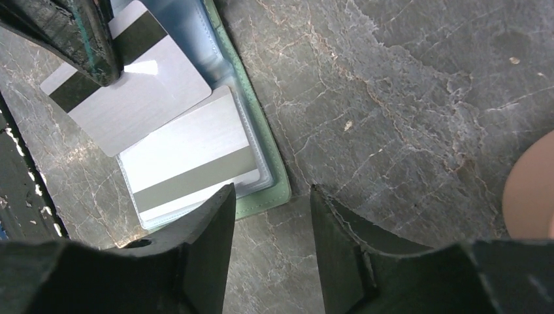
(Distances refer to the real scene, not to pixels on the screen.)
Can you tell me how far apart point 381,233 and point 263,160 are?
0.080 metres

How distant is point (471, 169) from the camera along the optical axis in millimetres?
133

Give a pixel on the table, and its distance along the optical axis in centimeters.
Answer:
(405, 97), 13.6 centimeters

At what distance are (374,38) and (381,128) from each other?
4.4cm

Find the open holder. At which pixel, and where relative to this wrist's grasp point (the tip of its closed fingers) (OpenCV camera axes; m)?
(277, 182), offset (0.003, -0.003, 0.010)

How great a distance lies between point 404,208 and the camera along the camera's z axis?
145mm

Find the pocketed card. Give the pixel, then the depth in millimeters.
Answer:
(190,163), 159 millimeters

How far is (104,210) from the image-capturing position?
0.663ft

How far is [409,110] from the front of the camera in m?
0.136

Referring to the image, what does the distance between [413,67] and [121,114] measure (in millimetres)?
157

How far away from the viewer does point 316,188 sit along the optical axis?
144 millimetres

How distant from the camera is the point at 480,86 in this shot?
0.415 ft

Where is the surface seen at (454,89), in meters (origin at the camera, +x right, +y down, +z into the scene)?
(0.083, -0.031, 0.130)

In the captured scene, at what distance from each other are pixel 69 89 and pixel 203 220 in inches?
4.99

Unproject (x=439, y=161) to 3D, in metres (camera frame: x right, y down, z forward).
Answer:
(0.080, 0.002, 0.136)

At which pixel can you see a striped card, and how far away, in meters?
(140, 97), 0.155 meters

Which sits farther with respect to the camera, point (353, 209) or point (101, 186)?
point (101, 186)

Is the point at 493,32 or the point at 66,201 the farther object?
the point at 66,201

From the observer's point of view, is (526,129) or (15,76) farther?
(15,76)

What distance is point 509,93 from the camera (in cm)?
12.4

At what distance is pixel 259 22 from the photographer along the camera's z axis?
149mm
